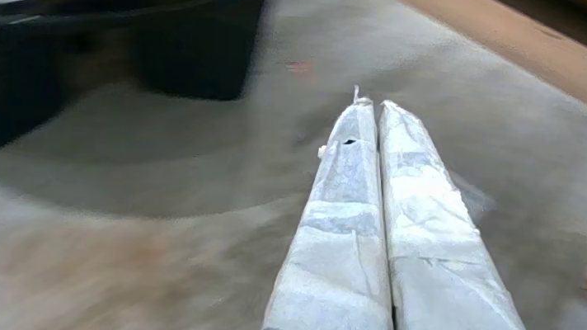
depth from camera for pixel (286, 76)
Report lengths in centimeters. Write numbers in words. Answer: One hundred twenty-six centimetres
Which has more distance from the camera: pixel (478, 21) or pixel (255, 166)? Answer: Pixel (478, 21)
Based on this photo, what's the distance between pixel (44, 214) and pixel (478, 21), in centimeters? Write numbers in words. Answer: One hundred twenty-eight centimetres
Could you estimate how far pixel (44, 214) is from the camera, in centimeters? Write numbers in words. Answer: Ninety-two centimetres
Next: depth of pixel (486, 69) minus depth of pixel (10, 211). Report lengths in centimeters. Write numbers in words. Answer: Forty-seven centimetres
